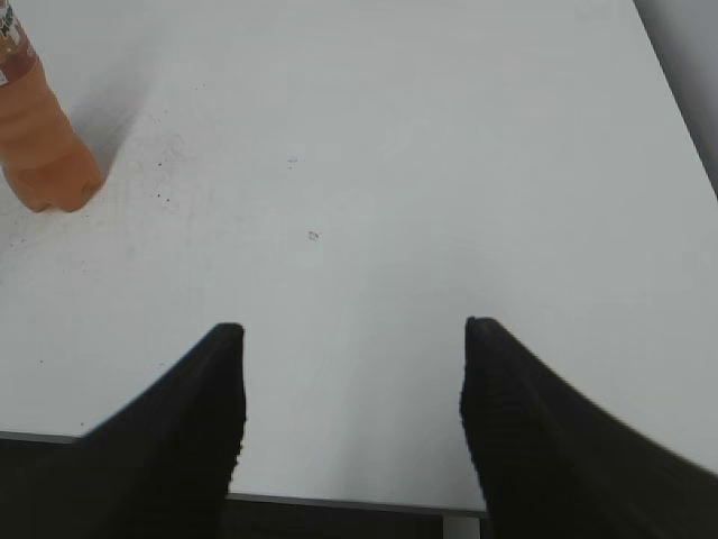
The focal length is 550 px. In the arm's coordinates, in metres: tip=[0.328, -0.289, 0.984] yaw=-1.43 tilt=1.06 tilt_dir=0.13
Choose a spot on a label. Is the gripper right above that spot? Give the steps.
Label: pixel (16, 49)
Going straight down, the gripper lands at: (339, 537)
Gap right in the picture ≈ -0.202 m
Gap up in the picture ≈ 0.252 m
Picture right, in the arm's axes = (cos(yaw), sin(yaw)) = (cos(-1.43), sin(-1.43)) = (0.140, -0.990)
Picture up, in the arm's axes = (-sin(yaw), cos(yaw)) = (0.990, 0.140)
Move = gap right · picture right + gap up · picture up = -0.202 · (0.140, -0.990) + 0.252 · (0.990, 0.140) = (0.221, 0.235) m
Goal = tip + move = (0.328, -0.289) + (0.221, 0.235) = (0.549, -0.054) m
Distance to move = √(0.221² + 0.235²) = 0.323 m
Lined up (within 0.02 m)? 0.323 ≥ 0.02, so no
